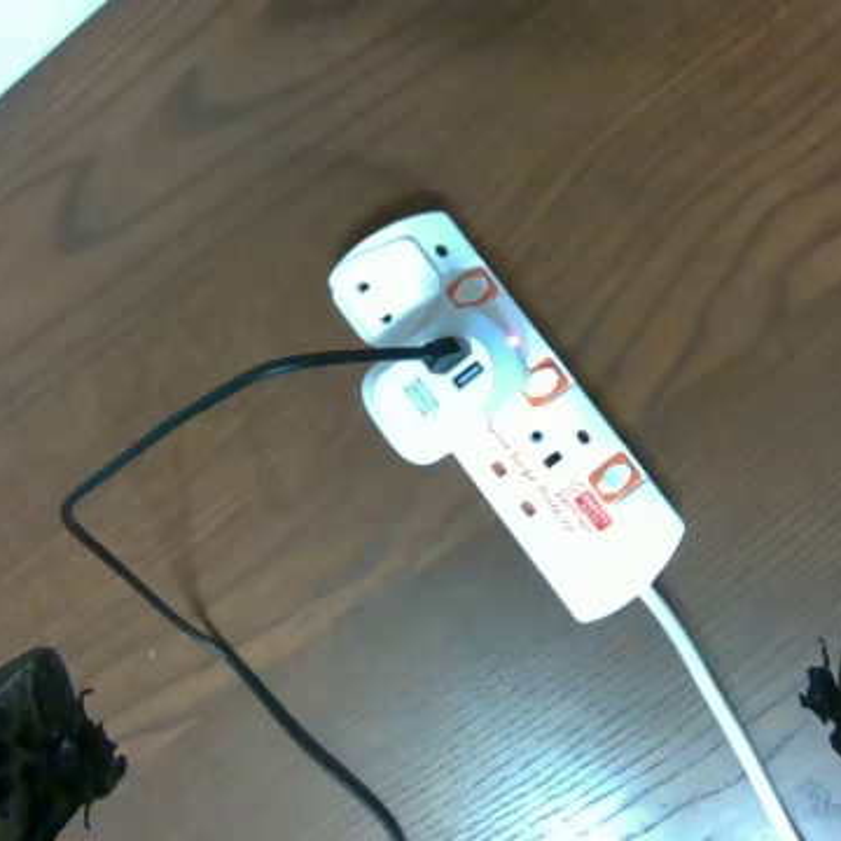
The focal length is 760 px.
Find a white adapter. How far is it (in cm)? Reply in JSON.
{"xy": [489, 407], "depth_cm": 32.8}
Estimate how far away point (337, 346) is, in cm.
39.1
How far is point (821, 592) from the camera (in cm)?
34.9
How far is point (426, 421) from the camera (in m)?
0.325
